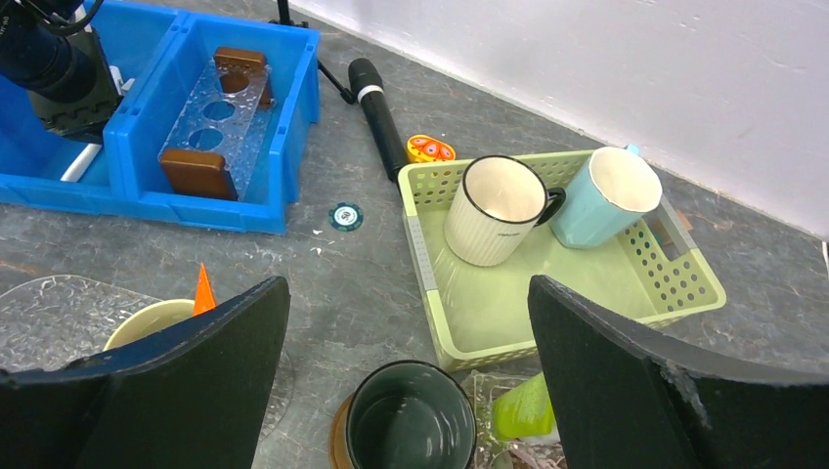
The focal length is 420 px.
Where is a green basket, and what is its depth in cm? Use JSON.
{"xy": [657, 288], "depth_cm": 47.9}
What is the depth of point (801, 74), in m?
0.49
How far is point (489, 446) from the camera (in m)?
0.29
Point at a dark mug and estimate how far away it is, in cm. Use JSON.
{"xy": [410, 424], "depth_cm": 35.8}
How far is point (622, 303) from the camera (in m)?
0.48
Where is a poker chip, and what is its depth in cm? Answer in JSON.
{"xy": [346, 212], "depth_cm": 50.0}
